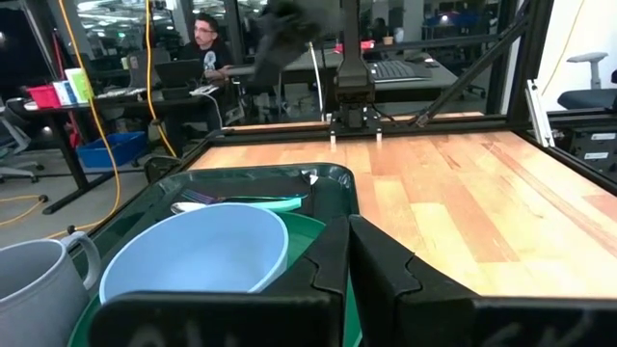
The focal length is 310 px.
What's the distance to point (172, 185) from the camera position in centimetres?
approximately 55.7 centimeters

How far away from the viewer does point (118, 173) sit in centimetres?
approximately 282.2 centimeters

Distance of point (201, 116) relative to point (436, 124) in centimetres?
approximately 178.3 centimeters

Can you measure point (205, 184) to point (118, 173) in centimetres?
approximately 275.4 centimeters

Find the depth of point (422, 33). (Unit: centimetres)
approximately 350.1 centimeters

How much extra distance from the camera does point (201, 116) have compared with point (404, 85) in centimetres?
approximately 118.0 centimeters

